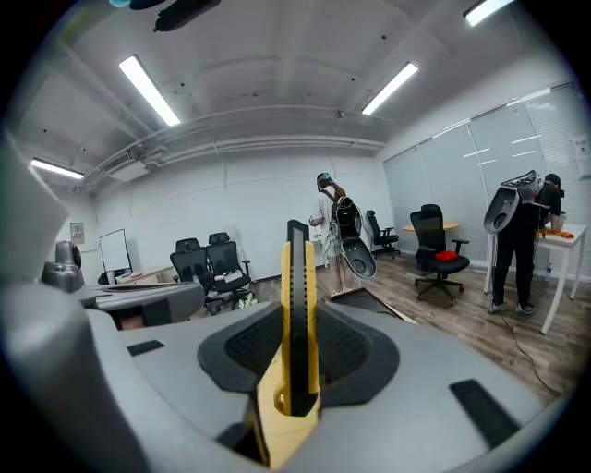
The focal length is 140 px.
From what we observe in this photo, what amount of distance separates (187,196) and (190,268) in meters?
1.705

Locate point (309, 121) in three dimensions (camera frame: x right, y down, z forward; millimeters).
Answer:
(232, -2595, 2678)

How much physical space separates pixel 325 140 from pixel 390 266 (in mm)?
2875

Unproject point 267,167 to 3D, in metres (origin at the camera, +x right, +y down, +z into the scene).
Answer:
(-0.687, -1.434, 2.770)

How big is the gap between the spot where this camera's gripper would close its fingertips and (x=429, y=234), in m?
2.105

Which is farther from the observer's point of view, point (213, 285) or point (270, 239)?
point (270, 239)

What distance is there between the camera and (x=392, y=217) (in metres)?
3.269

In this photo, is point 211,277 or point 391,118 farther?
point 391,118

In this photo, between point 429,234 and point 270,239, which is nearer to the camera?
point 429,234

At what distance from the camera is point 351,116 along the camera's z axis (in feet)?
8.416

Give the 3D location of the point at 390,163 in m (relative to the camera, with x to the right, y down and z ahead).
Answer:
(2.264, -1.778, 2.924)

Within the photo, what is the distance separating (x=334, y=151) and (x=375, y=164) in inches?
49.32

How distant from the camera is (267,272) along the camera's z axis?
2.845 meters

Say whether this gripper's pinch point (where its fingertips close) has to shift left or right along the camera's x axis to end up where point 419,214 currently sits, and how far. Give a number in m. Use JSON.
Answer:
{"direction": "right", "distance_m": 1.504}

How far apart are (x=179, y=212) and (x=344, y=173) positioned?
3.819 meters

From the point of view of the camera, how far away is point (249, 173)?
269.5cm

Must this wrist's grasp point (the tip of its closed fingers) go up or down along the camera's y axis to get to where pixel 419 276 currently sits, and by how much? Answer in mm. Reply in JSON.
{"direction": "down", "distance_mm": 612}

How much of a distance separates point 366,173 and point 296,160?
183.1 centimetres

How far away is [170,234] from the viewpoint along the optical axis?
7.614ft

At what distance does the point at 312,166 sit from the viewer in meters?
2.986

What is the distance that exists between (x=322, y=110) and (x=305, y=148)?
92.6cm

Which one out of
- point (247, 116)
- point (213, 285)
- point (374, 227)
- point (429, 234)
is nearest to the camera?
point (429, 234)

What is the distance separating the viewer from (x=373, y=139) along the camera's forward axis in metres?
3.023

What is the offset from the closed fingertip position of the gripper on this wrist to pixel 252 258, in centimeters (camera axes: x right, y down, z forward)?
(-95.4, 42.2, 264.7)

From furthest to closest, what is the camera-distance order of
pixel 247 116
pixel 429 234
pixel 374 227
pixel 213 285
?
1. pixel 374 227
2. pixel 247 116
3. pixel 213 285
4. pixel 429 234

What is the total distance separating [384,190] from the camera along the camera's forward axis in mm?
3379

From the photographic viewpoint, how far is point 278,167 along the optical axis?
2.822m
